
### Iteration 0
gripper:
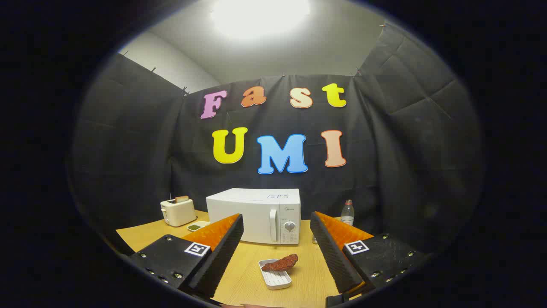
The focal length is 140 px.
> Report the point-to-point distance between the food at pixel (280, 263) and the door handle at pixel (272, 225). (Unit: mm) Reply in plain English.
Roughly 183 mm.
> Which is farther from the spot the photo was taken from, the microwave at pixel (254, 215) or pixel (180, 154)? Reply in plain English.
I think pixel (180, 154).
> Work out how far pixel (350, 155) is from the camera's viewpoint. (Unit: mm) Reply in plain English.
About 889 mm.
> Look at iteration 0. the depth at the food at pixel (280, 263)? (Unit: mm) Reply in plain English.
It's roughly 291 mm from the lens.

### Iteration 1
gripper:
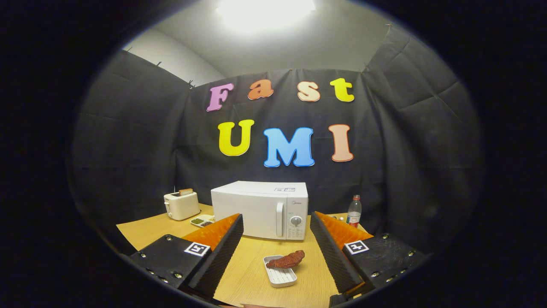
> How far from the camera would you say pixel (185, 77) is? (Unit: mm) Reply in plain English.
Depth: 1300 mm.
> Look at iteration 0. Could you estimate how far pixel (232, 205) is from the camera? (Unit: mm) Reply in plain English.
About 497 mm from the camera.
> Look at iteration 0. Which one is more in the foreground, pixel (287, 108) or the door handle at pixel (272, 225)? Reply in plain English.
Should be the door handle at pixel (272, 225).

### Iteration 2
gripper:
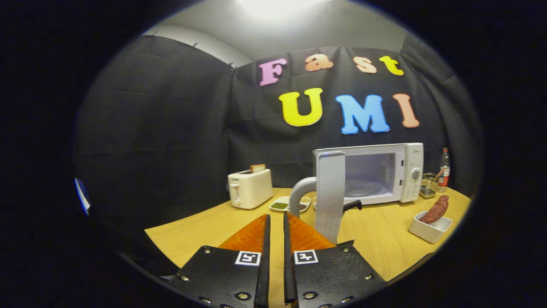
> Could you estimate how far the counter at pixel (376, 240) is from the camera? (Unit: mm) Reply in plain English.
About 215 mm.

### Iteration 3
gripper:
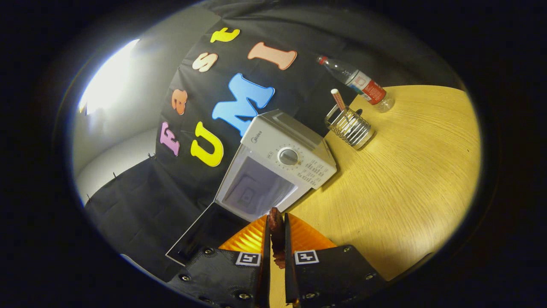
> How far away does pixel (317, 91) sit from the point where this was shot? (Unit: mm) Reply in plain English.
Approximately 593 mm.
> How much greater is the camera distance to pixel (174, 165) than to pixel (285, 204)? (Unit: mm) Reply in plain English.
The gap is 642 mm.
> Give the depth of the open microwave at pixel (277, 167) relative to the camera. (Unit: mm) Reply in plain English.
I'd say 324 mm.

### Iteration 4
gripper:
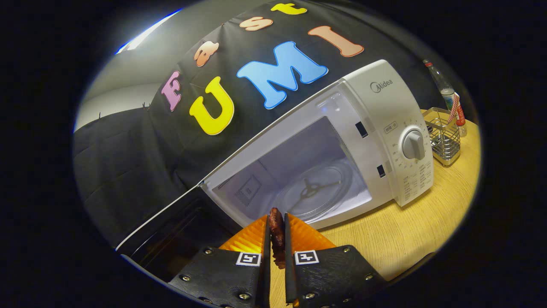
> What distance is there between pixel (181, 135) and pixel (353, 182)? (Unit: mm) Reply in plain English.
Close to 958 mm.

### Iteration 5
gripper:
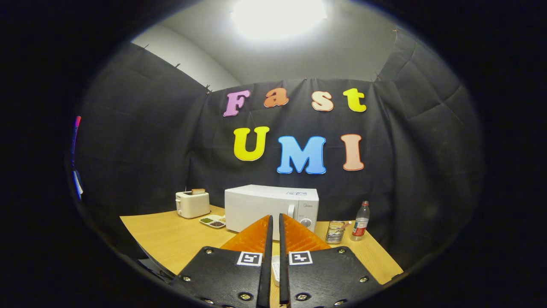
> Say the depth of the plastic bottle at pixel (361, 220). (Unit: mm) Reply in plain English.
Maybe 447 mm.
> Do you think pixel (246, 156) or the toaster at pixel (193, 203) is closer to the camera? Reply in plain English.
It looks like the toaster at pixel (193, 203) is nearer.
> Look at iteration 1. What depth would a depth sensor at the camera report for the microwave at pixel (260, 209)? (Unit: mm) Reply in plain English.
Its depth is about 483 mm.
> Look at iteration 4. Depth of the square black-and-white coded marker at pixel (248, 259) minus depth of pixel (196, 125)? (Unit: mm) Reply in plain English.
Something like -648 mm.
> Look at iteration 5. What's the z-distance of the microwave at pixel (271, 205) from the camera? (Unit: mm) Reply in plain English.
The depth is 504 mm.
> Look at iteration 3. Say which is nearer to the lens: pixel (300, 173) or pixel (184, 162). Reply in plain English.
Pixel (300, 173) is nearer.
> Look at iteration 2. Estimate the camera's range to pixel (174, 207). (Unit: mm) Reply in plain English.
That's 594 mm.
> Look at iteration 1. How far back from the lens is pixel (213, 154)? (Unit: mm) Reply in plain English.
It's 1011 mm away.
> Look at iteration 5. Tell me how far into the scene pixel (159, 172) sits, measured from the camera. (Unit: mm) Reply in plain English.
Close to 803 mm.
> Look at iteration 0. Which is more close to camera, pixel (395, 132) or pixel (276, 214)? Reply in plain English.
It looks like pixel (276, 214) is nearer.
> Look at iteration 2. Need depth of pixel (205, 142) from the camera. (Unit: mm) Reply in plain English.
842 mm or so.
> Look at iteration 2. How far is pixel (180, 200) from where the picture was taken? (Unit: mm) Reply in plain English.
Somewhere near 639 mm.
